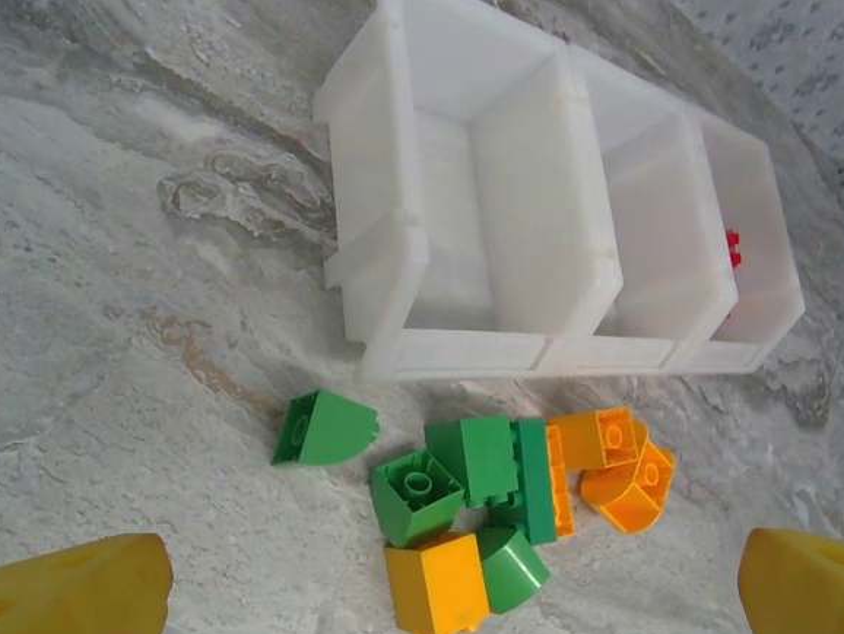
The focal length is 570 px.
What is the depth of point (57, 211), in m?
0.22
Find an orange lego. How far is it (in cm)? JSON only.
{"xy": [438, 583], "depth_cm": 25.0}
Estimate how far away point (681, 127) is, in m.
0.38
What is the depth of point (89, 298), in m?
0.22
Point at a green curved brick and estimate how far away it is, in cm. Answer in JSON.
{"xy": [330, 428], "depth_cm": 23.6}
